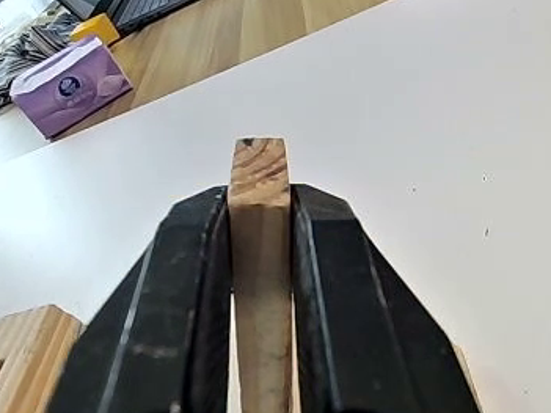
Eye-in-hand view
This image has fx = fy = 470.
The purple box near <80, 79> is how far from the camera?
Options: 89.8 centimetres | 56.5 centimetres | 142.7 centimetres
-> 56.5 centimetres
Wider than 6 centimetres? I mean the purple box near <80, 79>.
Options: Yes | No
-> Yes
